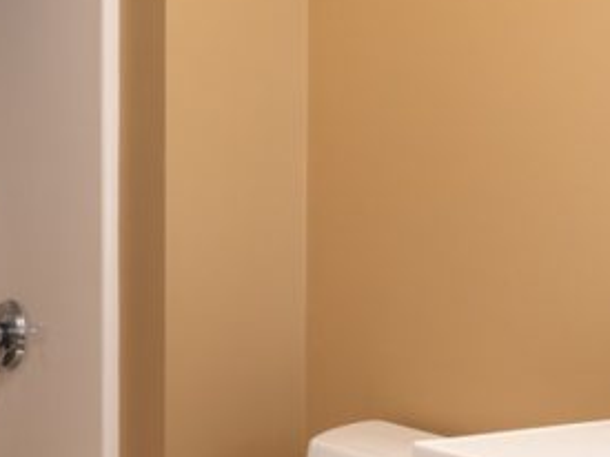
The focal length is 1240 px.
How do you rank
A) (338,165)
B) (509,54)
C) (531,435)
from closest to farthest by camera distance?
(531,435) < (509,54) < (338,165)

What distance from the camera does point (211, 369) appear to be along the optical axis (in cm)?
227

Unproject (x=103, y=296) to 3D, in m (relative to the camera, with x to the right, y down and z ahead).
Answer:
(-0.38, 0.13, 2.32)

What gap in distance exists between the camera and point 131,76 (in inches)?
90.9

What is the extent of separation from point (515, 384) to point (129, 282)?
0.75 m

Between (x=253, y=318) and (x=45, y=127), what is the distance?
2.02ft

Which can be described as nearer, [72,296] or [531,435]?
[531,435]

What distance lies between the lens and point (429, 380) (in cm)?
213

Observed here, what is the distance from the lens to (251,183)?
7.69ft

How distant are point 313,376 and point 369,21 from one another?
68cm

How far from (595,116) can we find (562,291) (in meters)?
0.27

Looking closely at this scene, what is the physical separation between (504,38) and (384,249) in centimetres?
45

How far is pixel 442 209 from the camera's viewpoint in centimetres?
211

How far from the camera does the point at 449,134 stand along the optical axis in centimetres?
210

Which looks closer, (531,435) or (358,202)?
(531,435)

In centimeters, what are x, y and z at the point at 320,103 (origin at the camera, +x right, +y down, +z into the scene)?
(3, -24, 240)

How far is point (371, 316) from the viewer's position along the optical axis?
89.4 inches

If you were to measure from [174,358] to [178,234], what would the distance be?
0.22 m

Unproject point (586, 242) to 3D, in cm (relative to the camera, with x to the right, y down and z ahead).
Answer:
(42, 2, 186)

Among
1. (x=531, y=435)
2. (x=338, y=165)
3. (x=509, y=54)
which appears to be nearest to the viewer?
(x=531, y=435)

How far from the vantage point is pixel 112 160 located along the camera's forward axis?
2.34 m

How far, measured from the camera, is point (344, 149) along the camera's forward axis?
91.9 inches
